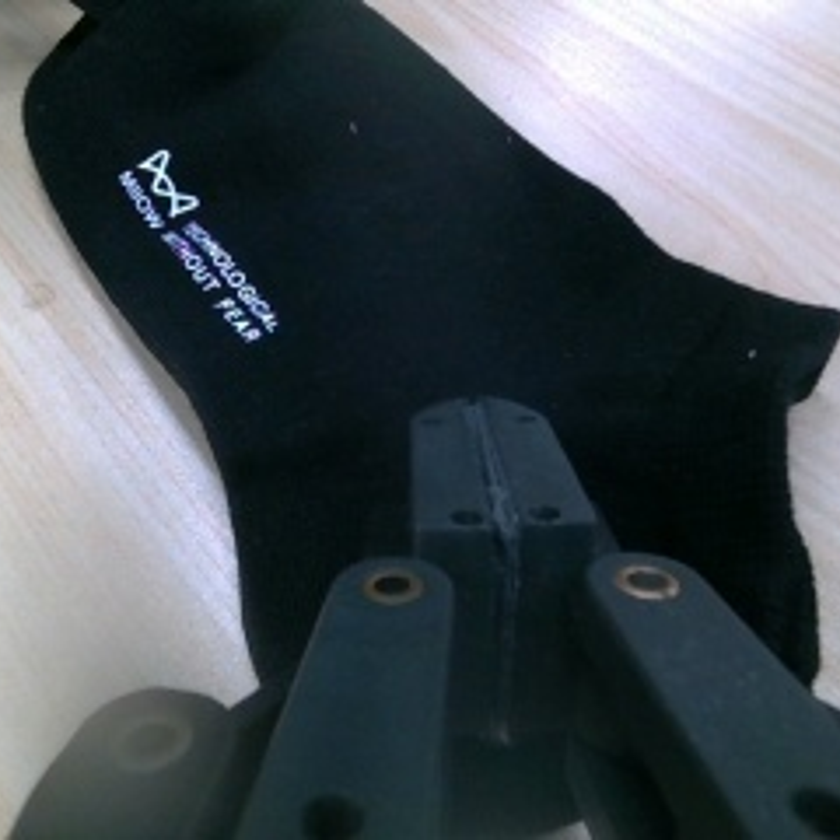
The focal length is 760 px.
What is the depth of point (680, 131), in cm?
16.3
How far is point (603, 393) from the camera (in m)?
0.103
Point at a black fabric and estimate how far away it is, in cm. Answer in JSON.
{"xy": [264, 148], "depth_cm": 14.7}
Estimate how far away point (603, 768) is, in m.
0.067
